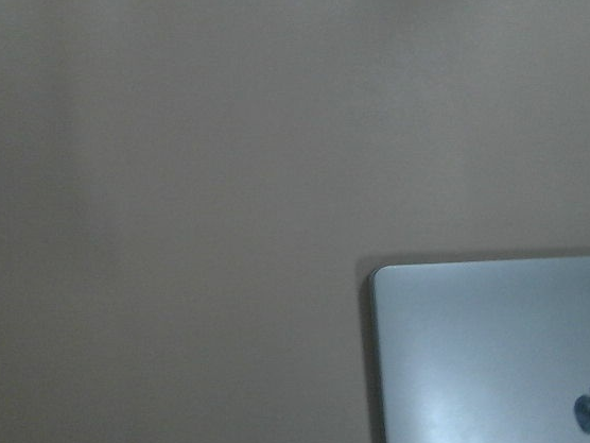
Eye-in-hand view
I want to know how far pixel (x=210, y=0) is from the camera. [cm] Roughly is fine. 32
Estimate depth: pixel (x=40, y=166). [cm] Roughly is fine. 29
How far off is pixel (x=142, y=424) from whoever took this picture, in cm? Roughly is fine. 29
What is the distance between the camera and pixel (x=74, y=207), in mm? 291
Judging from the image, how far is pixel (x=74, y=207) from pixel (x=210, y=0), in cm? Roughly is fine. 16
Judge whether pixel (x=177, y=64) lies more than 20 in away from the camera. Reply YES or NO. NO
